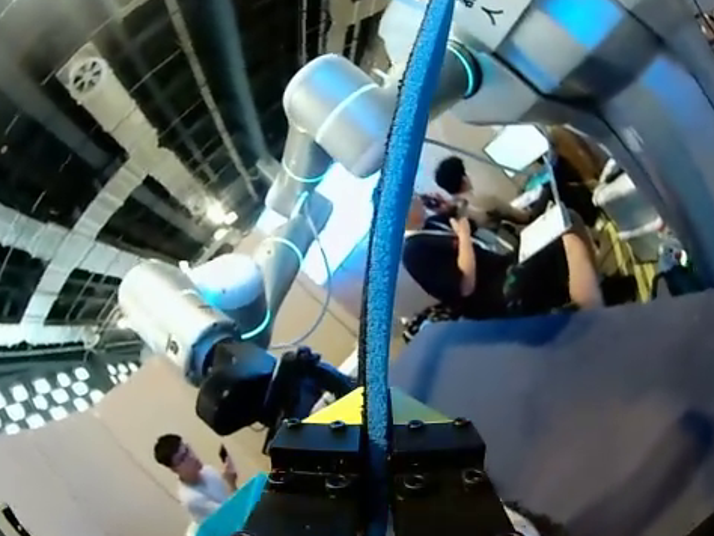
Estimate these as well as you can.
**What is the depth value of the insole located at (389, 231), in millimeters? Number only.**
83

**Compute the norm of the vector from the spot at (220, 493) to the insole located at (389, 231). In millimeters, please. Number only.**
1944

**Which is the more faraway one, the spot at (217, 455) or the spot at (401, 402)?**
spot at (217, 455)

**How much further from the lens than the spot at (204, 396) is the spot at (282, 374), in millimeters? Number only.**
52

